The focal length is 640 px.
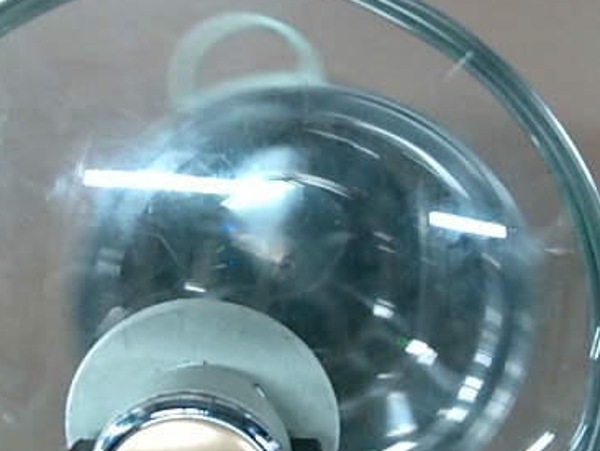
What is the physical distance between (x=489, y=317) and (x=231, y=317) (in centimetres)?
9.6

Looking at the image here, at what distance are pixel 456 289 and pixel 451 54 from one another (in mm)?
77

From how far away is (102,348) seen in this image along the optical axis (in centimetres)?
16.0

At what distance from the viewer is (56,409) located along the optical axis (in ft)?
0.690

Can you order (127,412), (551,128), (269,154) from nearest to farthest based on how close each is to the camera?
(127,412) < (551,128) < (269,154)

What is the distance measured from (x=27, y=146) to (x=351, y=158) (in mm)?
105

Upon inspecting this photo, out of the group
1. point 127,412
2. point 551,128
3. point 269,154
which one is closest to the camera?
point 127,412

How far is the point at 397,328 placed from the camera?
0.219 meters

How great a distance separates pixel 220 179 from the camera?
206mm

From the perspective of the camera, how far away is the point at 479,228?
0.210 metres

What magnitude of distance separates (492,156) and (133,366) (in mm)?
130

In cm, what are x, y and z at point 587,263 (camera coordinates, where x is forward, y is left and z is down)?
(19.9, -8.5, 1.1)

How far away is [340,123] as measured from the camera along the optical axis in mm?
204

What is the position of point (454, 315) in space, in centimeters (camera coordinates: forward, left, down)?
(21.7, -5.1, 3.0)

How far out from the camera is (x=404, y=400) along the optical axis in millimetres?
218

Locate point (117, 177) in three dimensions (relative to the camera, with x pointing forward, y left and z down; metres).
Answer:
(0.207, 0.061, -0.016)

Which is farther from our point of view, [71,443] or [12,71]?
[12,71]

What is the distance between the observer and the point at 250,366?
159mm

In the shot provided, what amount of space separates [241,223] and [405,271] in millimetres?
57

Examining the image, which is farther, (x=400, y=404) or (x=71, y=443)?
(x=400, y=404)

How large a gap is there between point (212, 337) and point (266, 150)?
71 millimetres

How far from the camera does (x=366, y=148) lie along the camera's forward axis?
0.678 feet
